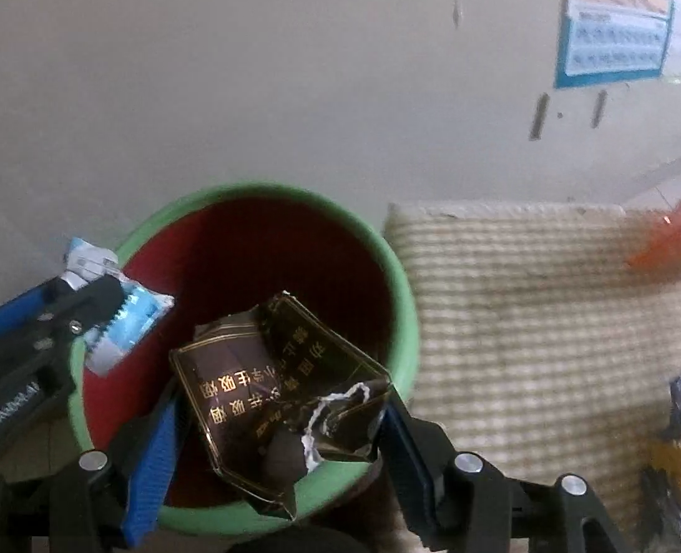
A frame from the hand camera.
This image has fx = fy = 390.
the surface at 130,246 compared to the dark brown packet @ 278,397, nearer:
the dark brown packet @ 278,397
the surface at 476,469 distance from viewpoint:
7 cm
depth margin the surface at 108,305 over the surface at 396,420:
4 cm
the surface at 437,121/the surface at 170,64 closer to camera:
the surface at 170,64
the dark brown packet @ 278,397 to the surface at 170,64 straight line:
32 cm
